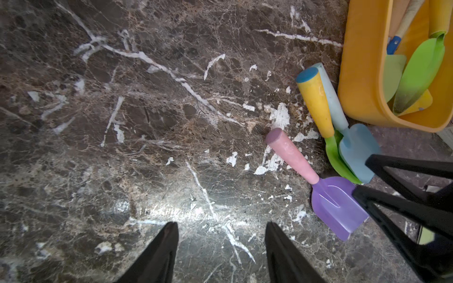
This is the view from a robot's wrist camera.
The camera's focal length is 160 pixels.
- left/right distance from the fingertips to the purple shovel at x=340, y=212
- Right 0.179 m.
- From the fingertips, how far forward (along the gripper axis) is the yellow handle at x=310, y=86?
- Roughly 0.132 m.
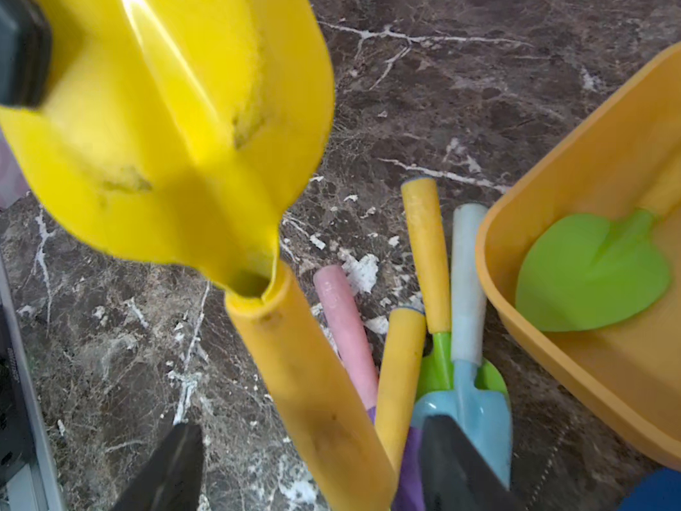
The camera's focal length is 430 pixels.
- left/right distance from the fingertips to the yellow shovel at x=169, y=146
- Left 0.025 m.
- From the fingertips, how far forward (along the gripper axis) is the yellow shovel at x=169, y=146?
- Roughly 0.011 m.
